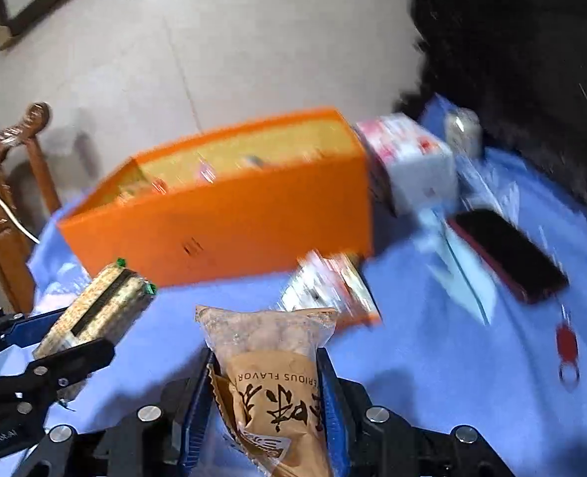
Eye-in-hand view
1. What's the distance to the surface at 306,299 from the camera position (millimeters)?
239
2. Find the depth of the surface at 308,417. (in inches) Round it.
3
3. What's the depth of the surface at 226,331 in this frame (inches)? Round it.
4
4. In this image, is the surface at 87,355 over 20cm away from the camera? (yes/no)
no
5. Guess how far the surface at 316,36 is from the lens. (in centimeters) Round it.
49
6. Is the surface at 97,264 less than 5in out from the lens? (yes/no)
no
